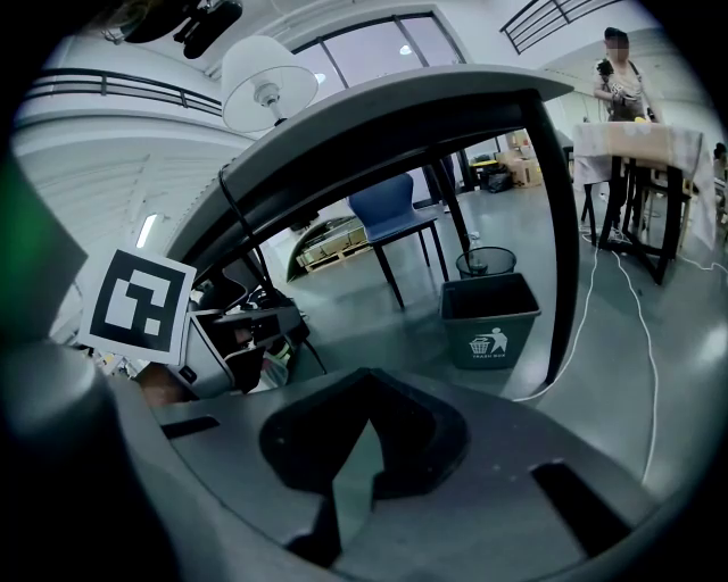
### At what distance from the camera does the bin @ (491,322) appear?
roughly 1.2 ft

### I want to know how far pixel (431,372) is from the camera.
roughly 2.0 ft

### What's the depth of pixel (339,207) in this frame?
roughly 9.8 ft

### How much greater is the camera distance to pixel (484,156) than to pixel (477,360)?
roughly 7.1 ft

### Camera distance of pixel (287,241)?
roughly 10.1 ft

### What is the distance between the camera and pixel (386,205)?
roughly 3.5 ft

